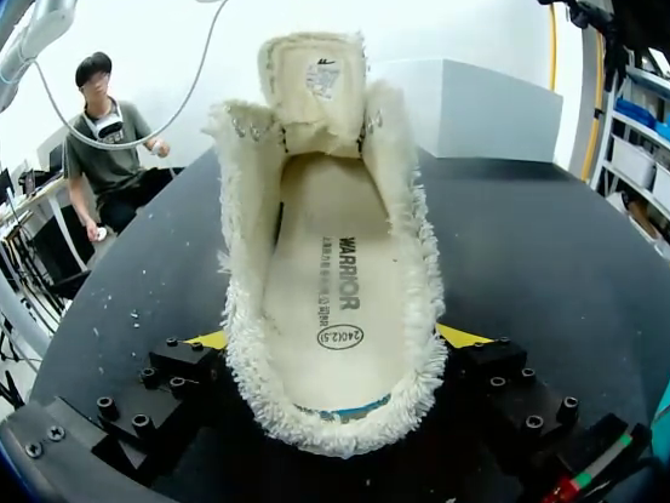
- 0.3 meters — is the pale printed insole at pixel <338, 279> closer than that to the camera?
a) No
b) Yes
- b
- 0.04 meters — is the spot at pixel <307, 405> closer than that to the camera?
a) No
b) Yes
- a
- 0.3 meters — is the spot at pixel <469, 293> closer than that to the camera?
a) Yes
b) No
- a
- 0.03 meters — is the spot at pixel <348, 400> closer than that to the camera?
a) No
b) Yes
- a
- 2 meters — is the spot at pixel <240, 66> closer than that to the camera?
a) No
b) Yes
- b
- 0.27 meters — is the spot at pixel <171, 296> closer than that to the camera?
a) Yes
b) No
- a
